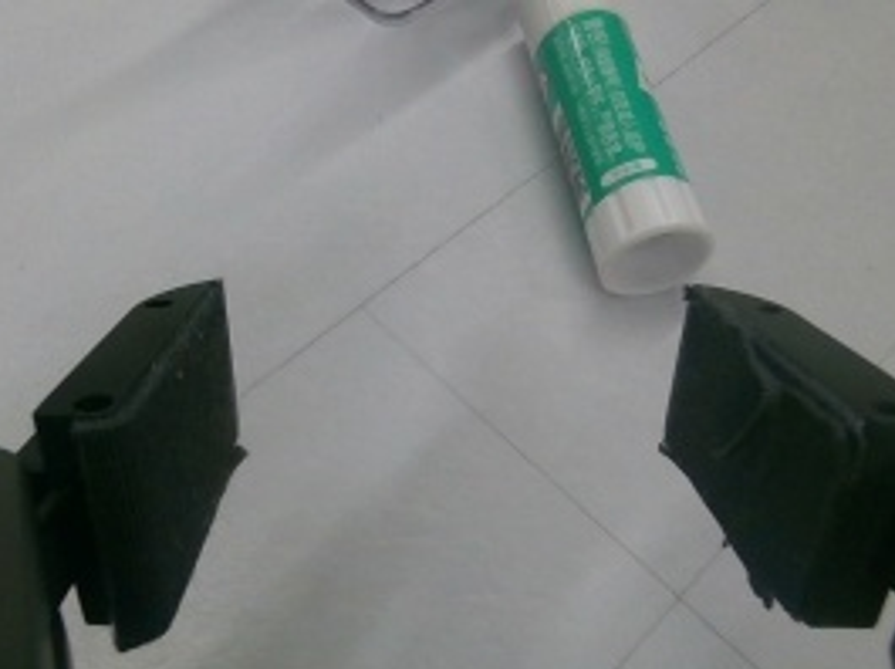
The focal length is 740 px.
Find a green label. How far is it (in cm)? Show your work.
Position in the image: (609, 143)
Edge pixels: (553, 124), (644, 90)
Apparent size = √((644 - 553)² + (124 - 90)²) = 97 px
Physical size ≈ 2.2 cm
Depth = focal length × physical size / apparent size = 740 × 2.2 / 97 = 16.8 cm
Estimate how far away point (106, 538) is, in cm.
7.8
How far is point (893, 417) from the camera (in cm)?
7.4
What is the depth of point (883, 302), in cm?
17.4
